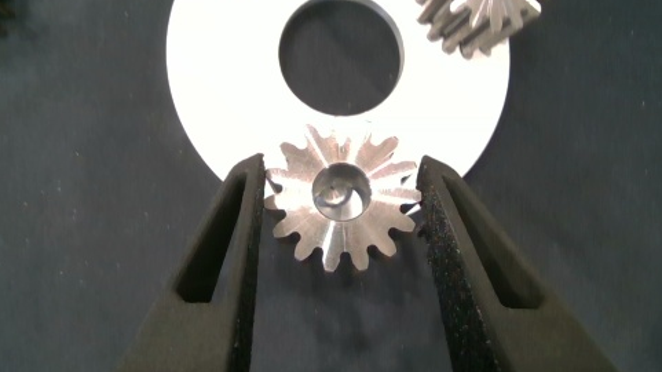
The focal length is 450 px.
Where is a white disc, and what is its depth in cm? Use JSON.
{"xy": [242, 113], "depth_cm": 17.1}
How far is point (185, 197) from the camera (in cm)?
17.6
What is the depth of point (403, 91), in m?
0.17
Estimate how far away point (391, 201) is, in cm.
12.3
